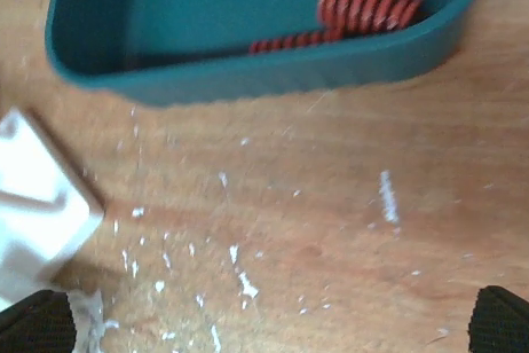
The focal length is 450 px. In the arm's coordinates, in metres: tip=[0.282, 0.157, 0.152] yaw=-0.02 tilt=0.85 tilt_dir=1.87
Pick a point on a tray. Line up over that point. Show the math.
Tray: at (250, 72)
Where the gripper would land: (371, 307)
Error right in the image ≈ -0.041 m
Error up in the image ≈ 0.107 m
Image right, in the arm's axes = (cos(yaw), sin(yaw)) = (cos(-0.02), sin(-0.02)) = (1.000, -0.020)
Image up, in the arm's axes = (-sin(yaw), cos(yaw)) = (0.020, 1.000)
Move = error right * image right + error up * image up = -0.041 * (1.000, -0.020) + 0.107 * (0.020, 1.000) = (-0.039, 0.108) m
New position = tip + move = (0.282, 0.157) + (-0.039, 0.108) = (0.243, 0.265) m
Distance to move = sqrt((-0.039)^2 + 0.108^2) = 0.115 m
Lined up to begin with (within 0.02 m)? 0.115 >= 0.02, so no
